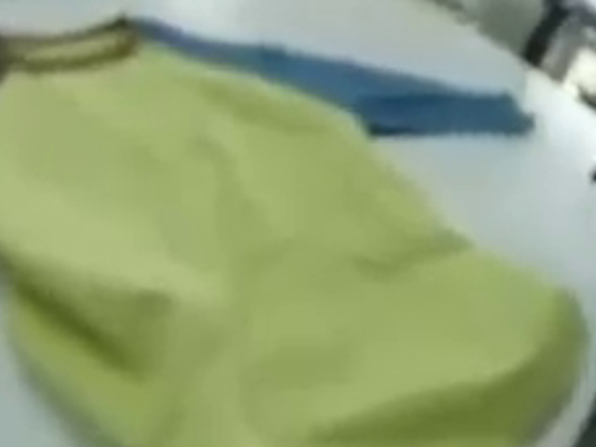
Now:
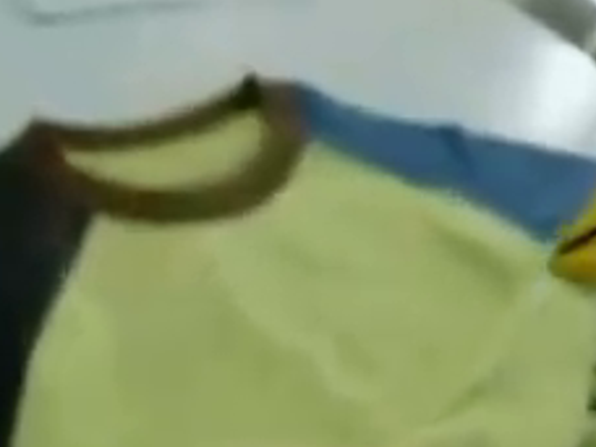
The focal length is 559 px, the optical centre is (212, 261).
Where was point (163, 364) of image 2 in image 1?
[32, 119]
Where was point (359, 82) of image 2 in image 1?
[208, 26]
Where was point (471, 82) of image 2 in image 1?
[314, 30]
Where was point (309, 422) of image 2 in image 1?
[102, 144]
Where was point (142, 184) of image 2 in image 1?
[41, 61]
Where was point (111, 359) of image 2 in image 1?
[6, 116]
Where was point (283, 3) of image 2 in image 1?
out of view
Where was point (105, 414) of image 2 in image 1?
out of view
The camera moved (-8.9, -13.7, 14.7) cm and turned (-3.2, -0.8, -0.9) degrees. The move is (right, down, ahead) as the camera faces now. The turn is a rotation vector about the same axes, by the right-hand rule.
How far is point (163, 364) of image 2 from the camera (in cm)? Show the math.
Match in image 1: (32, 119)
Lens distortion: too large to triangulate
Depth by eye ≈ 16.8 cm
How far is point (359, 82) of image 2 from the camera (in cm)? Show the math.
Match in image 1: (208, 26)
Lens distortion: too large to triangulate
Depth by eye ≈ 34.2 cm
